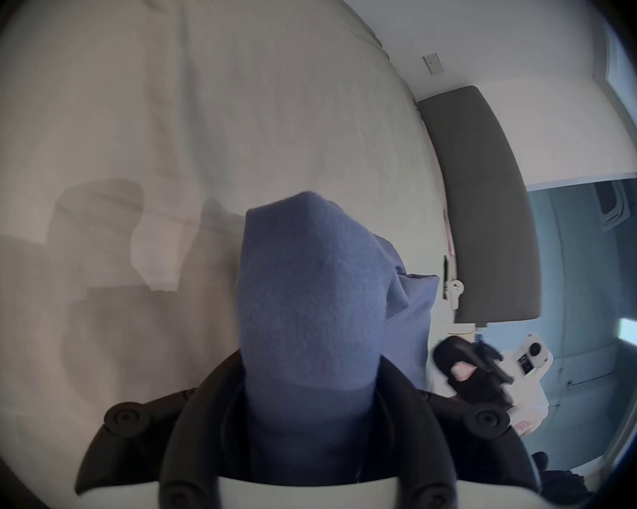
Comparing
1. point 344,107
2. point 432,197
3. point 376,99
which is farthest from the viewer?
point 432,197

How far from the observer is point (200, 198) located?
8.9 cm

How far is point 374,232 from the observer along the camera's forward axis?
8.95 inches

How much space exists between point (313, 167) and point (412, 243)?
260 mm

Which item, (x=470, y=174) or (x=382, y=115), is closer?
(x=382, y=115)

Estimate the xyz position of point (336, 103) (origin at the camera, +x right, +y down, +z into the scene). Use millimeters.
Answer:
(23, -178, 202)

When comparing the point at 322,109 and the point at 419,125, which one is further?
the point at 419,125

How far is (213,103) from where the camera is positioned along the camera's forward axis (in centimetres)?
9.2

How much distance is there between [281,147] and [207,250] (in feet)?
0.289

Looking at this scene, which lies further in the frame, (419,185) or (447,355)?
(419,185)

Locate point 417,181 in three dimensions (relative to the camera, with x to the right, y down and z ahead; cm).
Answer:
(24.6, -18.0, 46.0)

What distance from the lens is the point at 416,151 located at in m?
0.556

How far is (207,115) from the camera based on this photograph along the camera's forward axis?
0.294 ft

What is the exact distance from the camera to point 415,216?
0.395 m

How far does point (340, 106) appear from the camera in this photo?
0.208 meters

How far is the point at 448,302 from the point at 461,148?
2.957ft

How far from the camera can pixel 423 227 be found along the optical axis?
43.8 cm

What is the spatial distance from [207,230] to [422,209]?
0.485 meters

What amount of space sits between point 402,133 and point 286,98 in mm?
437

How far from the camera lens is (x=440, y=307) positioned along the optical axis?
58.9 centimetres

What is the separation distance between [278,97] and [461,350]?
0.258 meters

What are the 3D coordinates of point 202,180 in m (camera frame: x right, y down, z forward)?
(-0.058, -0.037, 0.089)

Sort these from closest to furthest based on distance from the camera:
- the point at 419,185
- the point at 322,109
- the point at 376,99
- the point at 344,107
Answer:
the point at 322,109 < the point at 344,107 < the point at 376,99 < the point at 419,185
